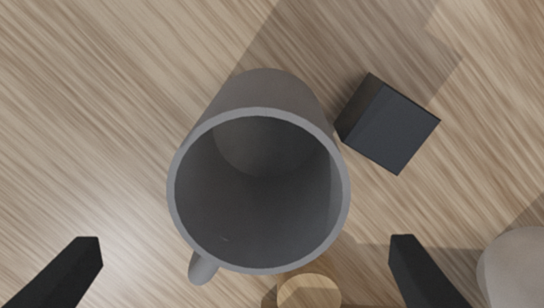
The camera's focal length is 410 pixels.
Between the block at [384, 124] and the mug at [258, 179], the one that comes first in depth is the block.
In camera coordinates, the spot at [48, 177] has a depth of 10.1 in.
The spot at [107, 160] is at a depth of 9.9 in.
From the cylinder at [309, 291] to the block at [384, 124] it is 4.6 in.
